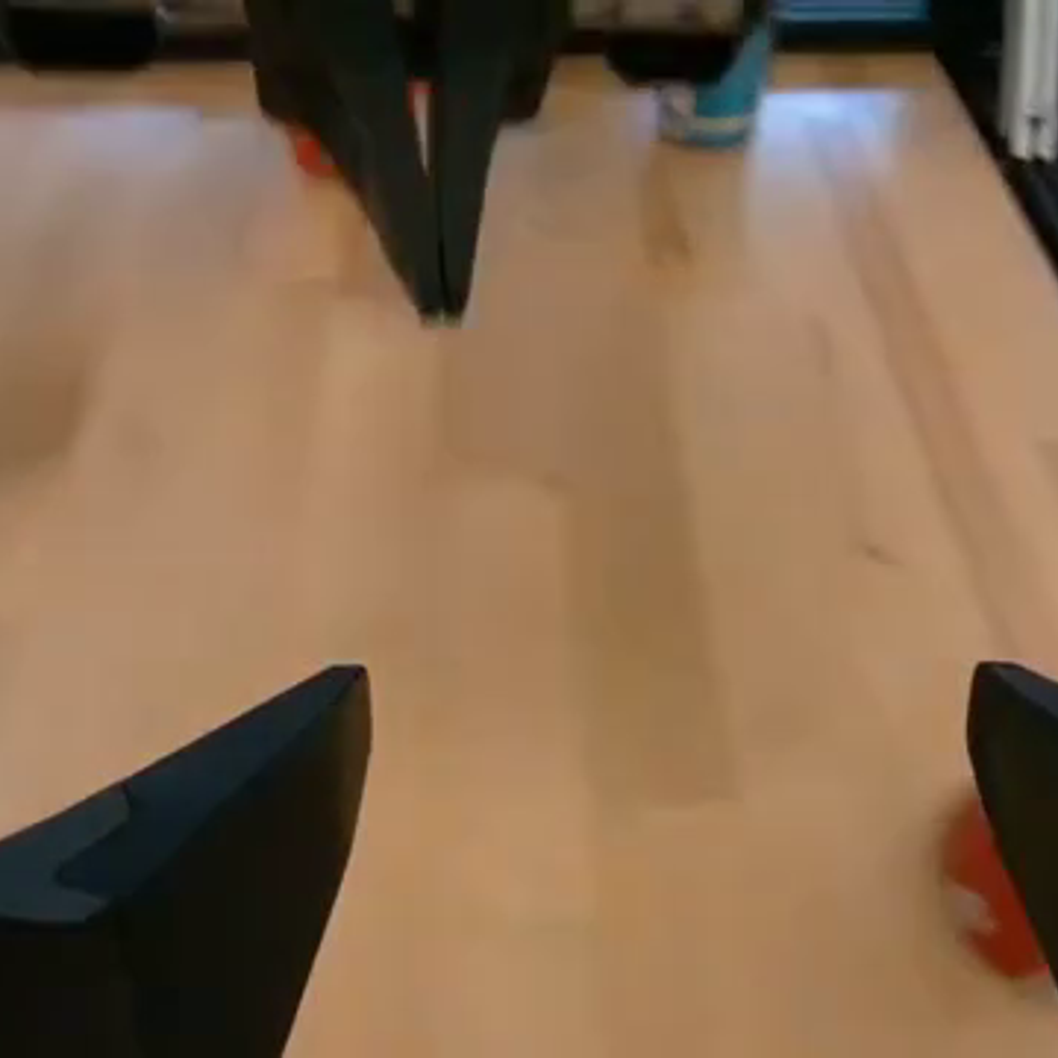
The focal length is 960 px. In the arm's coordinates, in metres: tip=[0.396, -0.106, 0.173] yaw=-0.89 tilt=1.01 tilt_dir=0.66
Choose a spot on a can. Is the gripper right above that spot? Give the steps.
Can: pixel (709, 113)
Spot straight below the gripper: (581, 1032)
Offset right in the picture: about 0.066 m
Offset up in the picture: about 0.404 m
Picture right, in the arm's axes = (cos(yaw), sin(yaw)) = (cos(-0.89), sin(-0.89)) = (0.629, -0.777)
Picture up, in the arm's axes = (-sin(yaw), cos(yaw)) = (0.777, 0.629)
Move = offset right * picture right + offset up * picture up = 0.066 * (0.629, -0.777) + 0.404 * (0.777, 0.629) = (0.355, 0.203) m
New position = tip + move = (0.396, -0.106) + (0.355, 0.203) = (0.751, 0.097) m
Length of the move = sqrt(0.355^2 + 0.203^2) = 0.409 m
Lined up (within 0.02 m)? 0.409 >= 0.02, so no
